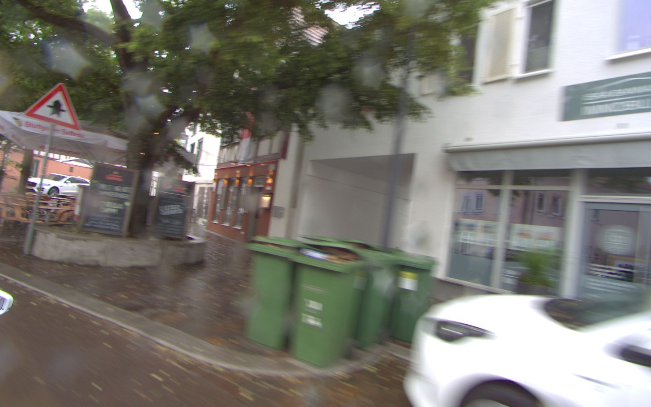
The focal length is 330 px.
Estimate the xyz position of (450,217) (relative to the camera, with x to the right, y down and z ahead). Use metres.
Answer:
(2.66, 0.11, 7.20)

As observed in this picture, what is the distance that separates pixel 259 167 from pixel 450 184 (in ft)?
23.8

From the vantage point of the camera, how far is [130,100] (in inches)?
288

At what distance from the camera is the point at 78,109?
7.73 meters

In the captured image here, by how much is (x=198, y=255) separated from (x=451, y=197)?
5619 mm

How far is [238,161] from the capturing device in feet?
45.7

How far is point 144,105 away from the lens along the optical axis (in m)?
7.44

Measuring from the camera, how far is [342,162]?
33.7 ft

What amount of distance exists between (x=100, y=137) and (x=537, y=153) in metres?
9.06

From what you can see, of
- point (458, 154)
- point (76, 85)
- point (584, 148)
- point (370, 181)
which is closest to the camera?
point (584, 148)

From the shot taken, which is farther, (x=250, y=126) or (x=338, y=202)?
(x=338, y=202)

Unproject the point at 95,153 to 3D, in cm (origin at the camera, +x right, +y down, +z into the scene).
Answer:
(-756, -187, 1092)

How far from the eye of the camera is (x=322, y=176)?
436 inches

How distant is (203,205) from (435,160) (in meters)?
15.3

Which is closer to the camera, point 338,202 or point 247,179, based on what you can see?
point 338,202

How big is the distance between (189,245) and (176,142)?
98.7 inches

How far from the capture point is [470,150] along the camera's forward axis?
6.71m

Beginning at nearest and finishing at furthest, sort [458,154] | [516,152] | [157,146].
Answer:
[516,152] < [458,154] < [157,146]

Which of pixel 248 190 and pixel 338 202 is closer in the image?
pixel 338 202

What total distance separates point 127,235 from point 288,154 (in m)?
5.61

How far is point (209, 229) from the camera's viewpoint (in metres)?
15.9

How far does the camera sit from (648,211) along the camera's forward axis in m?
4.92

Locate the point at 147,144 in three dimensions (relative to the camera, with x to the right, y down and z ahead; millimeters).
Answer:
(-3961, -1453, 7381)
